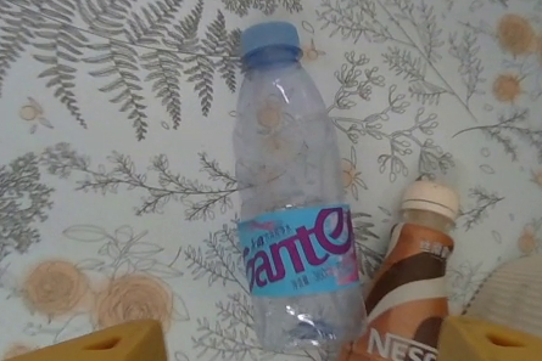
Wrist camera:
finger-to-white ribbed cap at (426, 196) gap (mm): 196
the bottle at (296, 242) sideways correction (mm; count right as positive): -2
end effector to the bottle at (296, 242) axial (mm): 104
